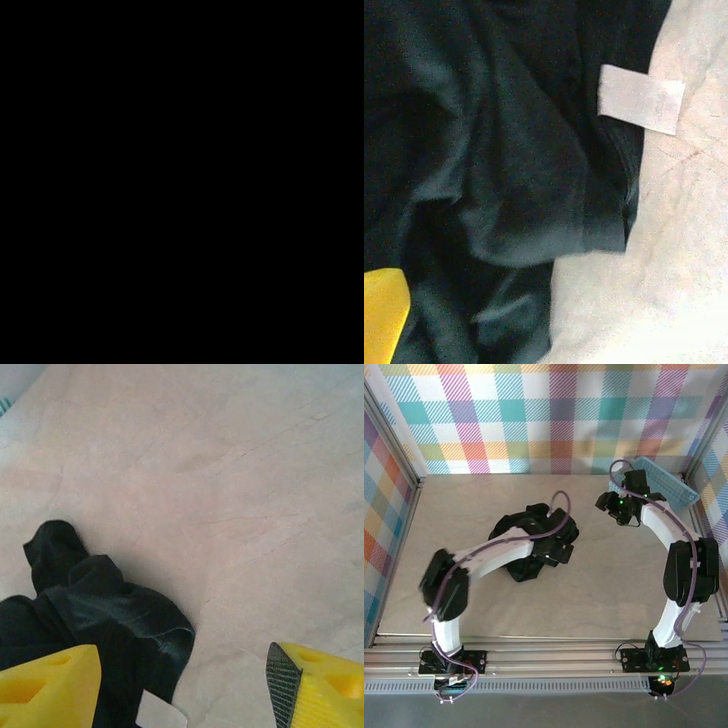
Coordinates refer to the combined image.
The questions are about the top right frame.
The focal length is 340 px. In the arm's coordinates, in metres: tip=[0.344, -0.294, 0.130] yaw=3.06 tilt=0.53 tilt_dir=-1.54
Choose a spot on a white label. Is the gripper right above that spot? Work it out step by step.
White label: at (641, 100)
Going straight down, the gripper lands at: (584, 238)
Gap right in the picture ≈ 0.032 m
Gap up in the picture ≈ 0.075 m
Picture right, in the arm's axes = (cos(yaw), sin(yaw)) = (cos(3.06), sin(3.06)) = (-0.997, 0.082)
Picture up, in the arm's axes = (-sin(yaw), cos(yaw)) = (-0.082, -0.997)
Move = gap right × picture right + gap up × picture up = 0.032 × (-0.997, 0.082) + 0.075 × (-0.082, -0.997) = (-0.038, -0.072) m
New position = tip + move = (0.344, -0.294) + (-0.038, -0.072) = (0.306, -0.366) m
Length of the move = √((-0.038)² + (-0.072)²) = 0.081 m
Lined up (within 0.02 m)? 0.081 ≥ 0.02, so no
